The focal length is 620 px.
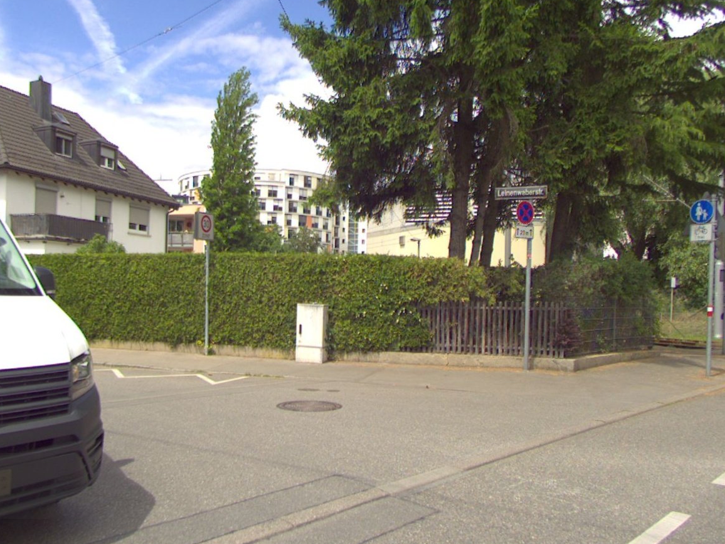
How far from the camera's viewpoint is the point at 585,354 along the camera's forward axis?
39.2 ft

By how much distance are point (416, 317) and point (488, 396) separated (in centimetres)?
382

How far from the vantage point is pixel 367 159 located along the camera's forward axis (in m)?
13.4

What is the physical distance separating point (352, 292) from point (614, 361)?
16.9ft

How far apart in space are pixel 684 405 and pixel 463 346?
13.8 feet

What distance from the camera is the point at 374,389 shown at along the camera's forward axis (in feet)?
30.3

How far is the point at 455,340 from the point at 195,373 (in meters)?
5.03

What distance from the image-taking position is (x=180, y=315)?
14136 millimetres

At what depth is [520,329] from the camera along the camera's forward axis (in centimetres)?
1207

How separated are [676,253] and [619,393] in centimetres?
3608

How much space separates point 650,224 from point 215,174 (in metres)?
30.2

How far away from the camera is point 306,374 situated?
36.5ft

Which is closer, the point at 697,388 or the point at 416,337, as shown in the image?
the point at 697,388

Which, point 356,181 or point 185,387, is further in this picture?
point 356,181

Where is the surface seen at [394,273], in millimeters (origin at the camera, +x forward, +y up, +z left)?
(12589, -33, -592)

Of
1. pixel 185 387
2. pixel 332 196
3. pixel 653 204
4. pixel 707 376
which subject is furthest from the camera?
pixel 653 204

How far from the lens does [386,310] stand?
41.6ft

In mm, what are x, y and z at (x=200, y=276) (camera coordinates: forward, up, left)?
(14014, -99, 3743)

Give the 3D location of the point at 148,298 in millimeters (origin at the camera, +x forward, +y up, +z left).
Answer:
(14419, -599, 5147)

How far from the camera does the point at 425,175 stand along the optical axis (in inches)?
505

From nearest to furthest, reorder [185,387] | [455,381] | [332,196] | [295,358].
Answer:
[185,387], [455,381], [295,358], [332,196]

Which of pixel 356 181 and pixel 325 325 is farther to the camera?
pixel 356 181

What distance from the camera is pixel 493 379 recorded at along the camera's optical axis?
34.2ft
